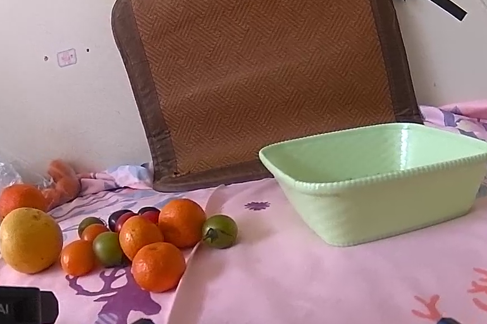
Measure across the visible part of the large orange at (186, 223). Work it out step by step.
Actual size ≈ 3.7 cm
Edge pixels: (159, 216), (202, 228)
Size in the image = √((202 − 159)² + (228 − 216)²) = 45 px
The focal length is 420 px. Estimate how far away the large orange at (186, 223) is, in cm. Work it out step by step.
Depth = focal length × actual size ÷ size in the image = 420 × 3.7 ÷ 45 = 34.5 cm
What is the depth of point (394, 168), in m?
0.440
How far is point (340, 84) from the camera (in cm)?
54.9
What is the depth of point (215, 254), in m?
0.320
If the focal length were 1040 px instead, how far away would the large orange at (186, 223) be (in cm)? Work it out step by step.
Depth = focal length × actual size ÷ size in the image = 1040 × 3.7 ÷ 45 = 85.5 cm
